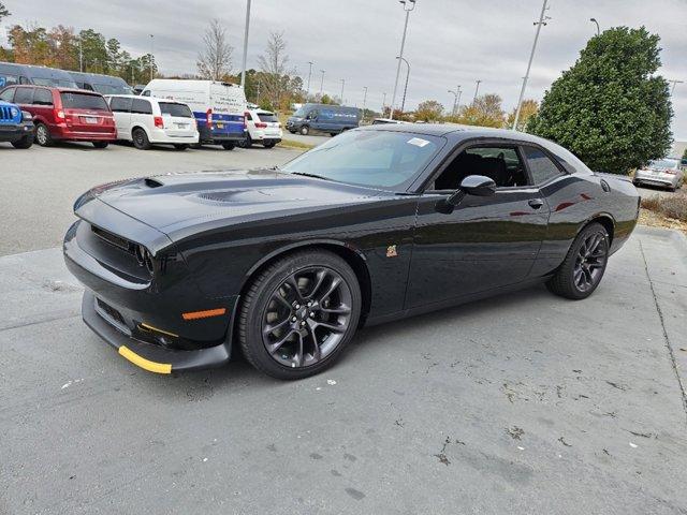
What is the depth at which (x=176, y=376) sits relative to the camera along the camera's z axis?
2.82 m

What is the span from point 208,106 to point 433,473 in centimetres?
1735

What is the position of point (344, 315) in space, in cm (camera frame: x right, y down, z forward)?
(0, 35, 298)

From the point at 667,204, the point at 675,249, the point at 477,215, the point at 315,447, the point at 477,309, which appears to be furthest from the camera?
the point at 667,204

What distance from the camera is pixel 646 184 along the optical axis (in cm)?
2195

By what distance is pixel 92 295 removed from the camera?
3.04 metres

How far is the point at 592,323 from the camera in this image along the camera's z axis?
426 centimetres

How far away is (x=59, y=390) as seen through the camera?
2.60 metres

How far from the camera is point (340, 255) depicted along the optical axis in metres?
2.95

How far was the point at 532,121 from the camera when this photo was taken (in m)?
12.7

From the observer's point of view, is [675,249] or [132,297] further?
[675,249]

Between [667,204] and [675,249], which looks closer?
[675,249]

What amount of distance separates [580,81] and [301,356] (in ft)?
37.1

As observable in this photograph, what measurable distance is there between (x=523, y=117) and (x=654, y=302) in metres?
52.5

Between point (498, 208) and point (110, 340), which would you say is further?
point (498, 208)

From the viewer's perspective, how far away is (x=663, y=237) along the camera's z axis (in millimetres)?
8727

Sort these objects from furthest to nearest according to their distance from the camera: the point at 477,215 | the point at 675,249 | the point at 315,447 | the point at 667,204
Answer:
the point at 667,204 > the point at 675,249 > the point at 477,215 > the point at 315,447

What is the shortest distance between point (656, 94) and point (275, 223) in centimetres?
1251

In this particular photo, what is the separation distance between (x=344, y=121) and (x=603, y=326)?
3111 centimetres

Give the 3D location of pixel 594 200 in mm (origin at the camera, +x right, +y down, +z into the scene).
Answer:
(2239, -513, 4516)

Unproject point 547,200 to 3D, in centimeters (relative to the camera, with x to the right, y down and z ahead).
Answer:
(165, -46, 407)

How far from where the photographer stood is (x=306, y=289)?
9.30 ft

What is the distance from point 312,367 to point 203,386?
24.1 inches
